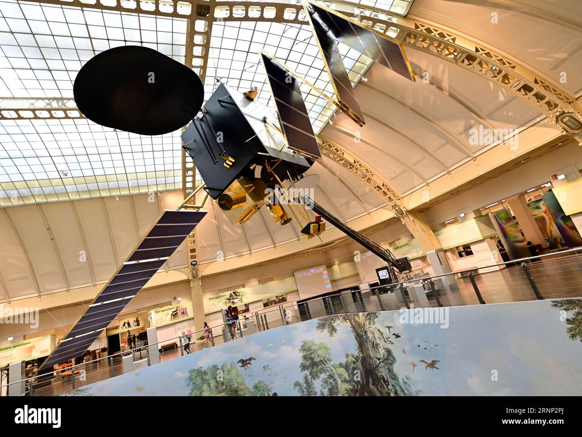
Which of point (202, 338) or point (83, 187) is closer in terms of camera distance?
point (202, 338)

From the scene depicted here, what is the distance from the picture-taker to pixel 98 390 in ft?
42.3

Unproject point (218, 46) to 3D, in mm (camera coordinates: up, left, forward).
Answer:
(10353, 4376, 17490)

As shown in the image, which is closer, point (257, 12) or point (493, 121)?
point (257, 12)

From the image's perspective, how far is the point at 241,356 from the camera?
16.5 m

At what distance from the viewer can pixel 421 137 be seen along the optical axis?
20.8 m

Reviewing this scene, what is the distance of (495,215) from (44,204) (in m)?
40.3

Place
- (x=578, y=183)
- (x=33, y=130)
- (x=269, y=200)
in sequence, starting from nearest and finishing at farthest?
(x=269, y=200), (x=578, y=183), (x=33, y=130)

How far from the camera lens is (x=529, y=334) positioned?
28.7 feet

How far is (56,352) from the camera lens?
14.8 m

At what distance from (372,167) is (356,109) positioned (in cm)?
1363

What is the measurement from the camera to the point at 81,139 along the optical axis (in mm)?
21299

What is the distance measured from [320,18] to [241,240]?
950 inches

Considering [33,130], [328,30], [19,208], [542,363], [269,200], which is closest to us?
[542,363]

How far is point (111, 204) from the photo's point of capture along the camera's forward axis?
27336 millimetres

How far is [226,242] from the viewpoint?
31115mm

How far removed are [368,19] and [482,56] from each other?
5724 mm

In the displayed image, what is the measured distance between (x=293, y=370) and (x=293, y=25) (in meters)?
20.1

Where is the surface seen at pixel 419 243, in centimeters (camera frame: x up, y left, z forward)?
(-214, -1122, 2540)

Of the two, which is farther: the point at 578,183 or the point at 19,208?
the point at 19,208

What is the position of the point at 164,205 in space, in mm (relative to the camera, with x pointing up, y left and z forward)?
(1258, 12601, 28925)

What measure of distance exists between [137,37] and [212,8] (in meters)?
5.54

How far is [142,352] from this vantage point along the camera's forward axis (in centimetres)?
1442
